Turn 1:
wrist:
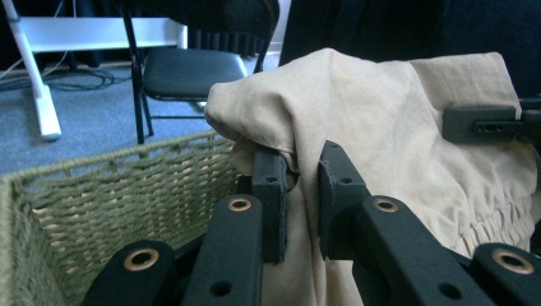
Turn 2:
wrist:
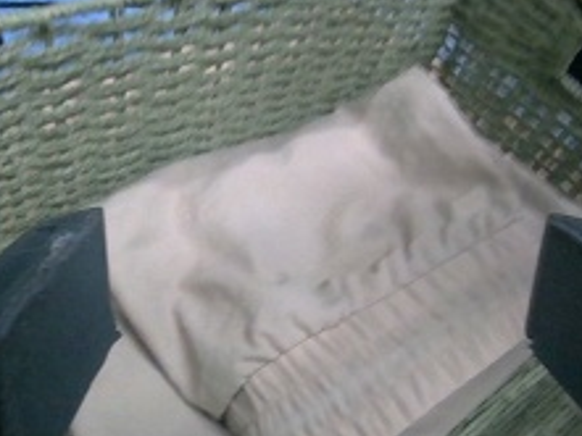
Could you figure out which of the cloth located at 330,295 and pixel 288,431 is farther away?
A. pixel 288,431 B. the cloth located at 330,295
B.
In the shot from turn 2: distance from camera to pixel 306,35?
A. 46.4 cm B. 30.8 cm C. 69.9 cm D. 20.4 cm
B.
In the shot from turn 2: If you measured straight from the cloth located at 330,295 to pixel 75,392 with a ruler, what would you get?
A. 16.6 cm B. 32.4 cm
A.
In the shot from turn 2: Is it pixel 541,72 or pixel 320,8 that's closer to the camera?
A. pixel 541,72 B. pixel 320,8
B.
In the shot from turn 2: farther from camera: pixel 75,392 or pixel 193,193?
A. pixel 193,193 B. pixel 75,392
A.
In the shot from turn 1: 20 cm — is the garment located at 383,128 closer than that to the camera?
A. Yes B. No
A.
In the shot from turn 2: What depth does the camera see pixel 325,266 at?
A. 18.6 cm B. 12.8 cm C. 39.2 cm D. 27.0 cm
D.
